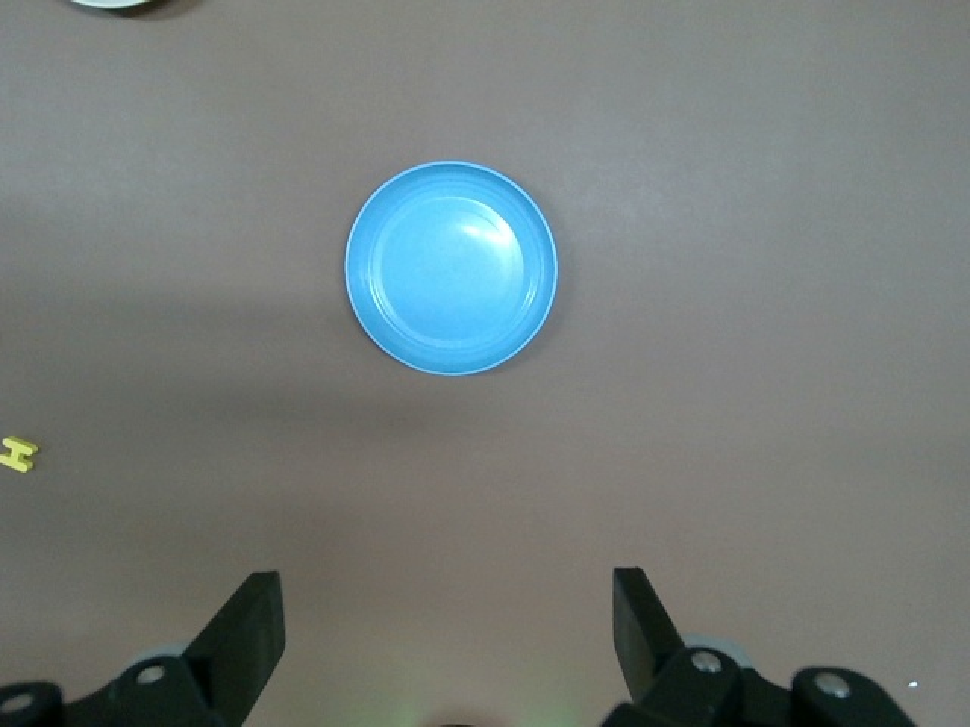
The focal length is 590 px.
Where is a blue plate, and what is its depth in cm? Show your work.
Position in the image: (452, 268)
Edge pixels: (451, 161), (451, 374)
Apparent size = 374 − 161 = 213 px
True size ≈ 19.8 cm
Distance = focal length × true size / apparent size = 590 × 19.8 / 213 = 54.8 cm
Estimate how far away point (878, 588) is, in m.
0.62
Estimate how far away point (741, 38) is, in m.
0.52
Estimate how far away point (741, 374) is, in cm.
58.1
